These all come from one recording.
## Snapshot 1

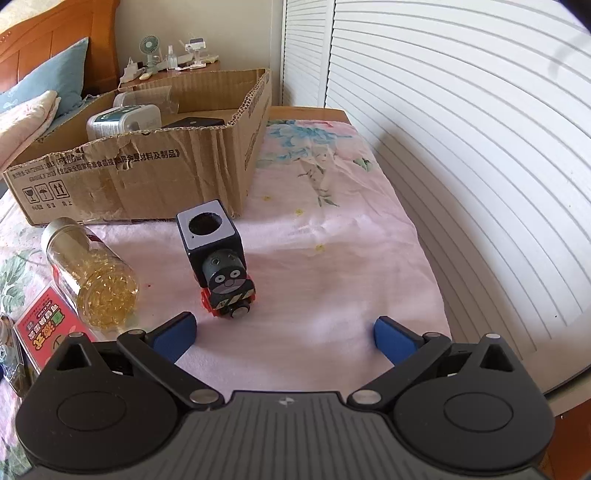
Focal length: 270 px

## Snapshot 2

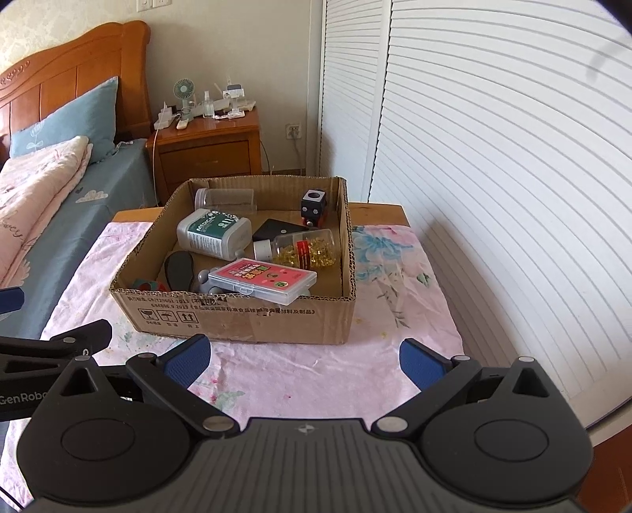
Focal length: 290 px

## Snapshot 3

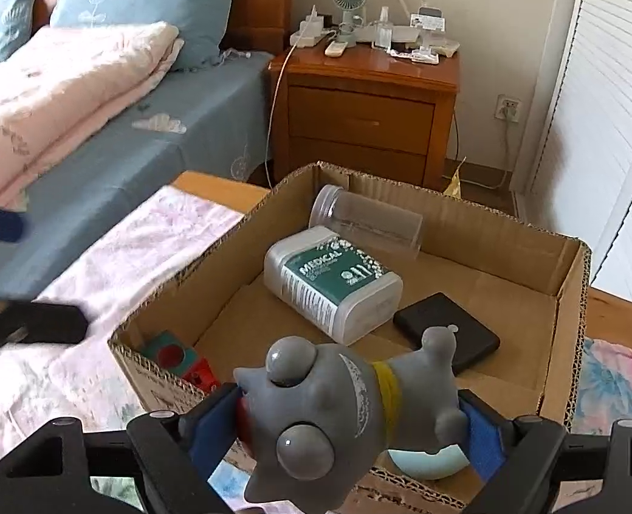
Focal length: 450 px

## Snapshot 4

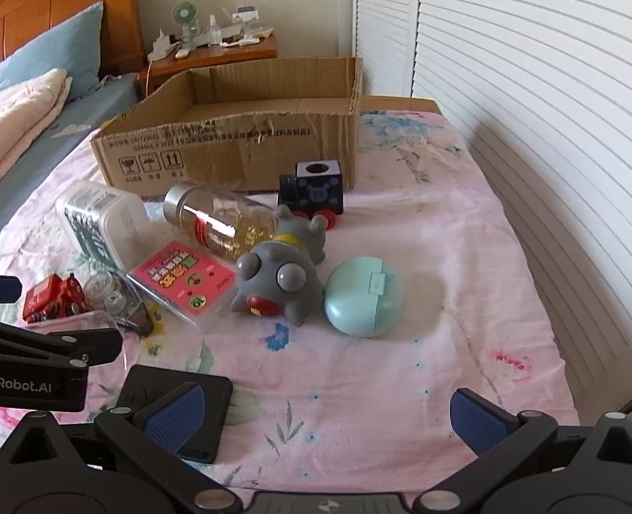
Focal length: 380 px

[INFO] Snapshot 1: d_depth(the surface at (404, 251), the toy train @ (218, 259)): 5.5 cm
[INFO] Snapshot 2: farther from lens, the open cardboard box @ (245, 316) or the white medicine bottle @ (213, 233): the white medicine bottle
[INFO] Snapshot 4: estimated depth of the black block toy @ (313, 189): 28.3 cm
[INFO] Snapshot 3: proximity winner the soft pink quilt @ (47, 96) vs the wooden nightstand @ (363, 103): the soft pink quilt
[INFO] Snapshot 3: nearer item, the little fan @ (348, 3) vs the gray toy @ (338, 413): the gray toy
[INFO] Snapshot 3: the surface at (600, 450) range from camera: 7.3 cm
